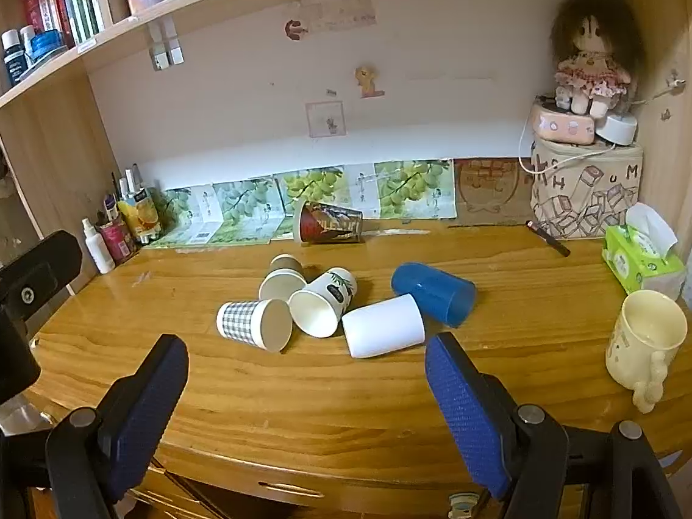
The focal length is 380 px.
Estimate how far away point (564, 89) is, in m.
0.478
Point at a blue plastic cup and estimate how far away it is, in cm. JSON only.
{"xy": [434, 294], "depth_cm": 43.3}
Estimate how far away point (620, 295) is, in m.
0.397
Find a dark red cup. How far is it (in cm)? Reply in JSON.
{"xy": [328, 222], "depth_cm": 64.4}
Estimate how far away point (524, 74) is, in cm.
54.0
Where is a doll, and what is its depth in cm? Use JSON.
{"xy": [592, 69], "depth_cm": 41.5}
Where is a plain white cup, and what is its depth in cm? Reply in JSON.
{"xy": [383, 326], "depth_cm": 41.6}
